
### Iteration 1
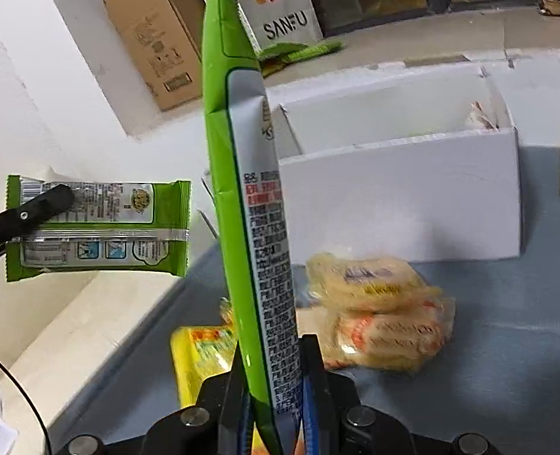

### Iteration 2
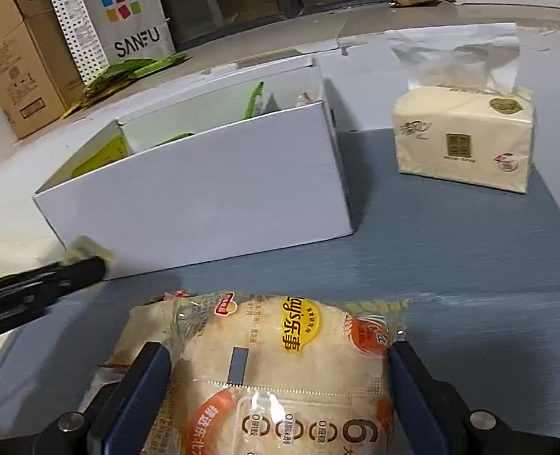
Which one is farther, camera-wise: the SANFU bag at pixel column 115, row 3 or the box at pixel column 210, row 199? The SANFU bag.
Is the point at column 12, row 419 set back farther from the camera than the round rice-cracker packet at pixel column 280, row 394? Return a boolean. True
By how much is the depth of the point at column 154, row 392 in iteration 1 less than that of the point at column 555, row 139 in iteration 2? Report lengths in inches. 3.2 inches.
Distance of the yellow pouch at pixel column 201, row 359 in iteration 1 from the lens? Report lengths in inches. Around 10.4 inches.
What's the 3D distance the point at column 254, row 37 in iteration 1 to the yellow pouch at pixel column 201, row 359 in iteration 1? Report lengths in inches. Around 30.7 inches.
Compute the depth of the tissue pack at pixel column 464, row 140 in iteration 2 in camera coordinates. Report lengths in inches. Around 11.3 inches.
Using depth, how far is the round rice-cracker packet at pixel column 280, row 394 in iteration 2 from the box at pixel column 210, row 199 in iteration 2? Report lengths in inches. Around 8.4 inches.
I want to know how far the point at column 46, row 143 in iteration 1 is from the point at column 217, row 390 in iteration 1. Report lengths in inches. Around 58.4 inches.
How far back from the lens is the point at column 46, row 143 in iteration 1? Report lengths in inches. Around 47.3 inches.
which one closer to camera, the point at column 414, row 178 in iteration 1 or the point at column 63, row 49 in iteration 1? The point at column 414, row 178 in iteration 1.
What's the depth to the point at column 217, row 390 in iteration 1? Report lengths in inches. Around 3.6 inches.
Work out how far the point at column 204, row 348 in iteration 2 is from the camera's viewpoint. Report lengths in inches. Around 4.2 inches.
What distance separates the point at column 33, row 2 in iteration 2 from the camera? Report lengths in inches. Around 23.7 inches.
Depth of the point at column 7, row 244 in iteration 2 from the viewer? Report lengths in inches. Around 34.9 inches.
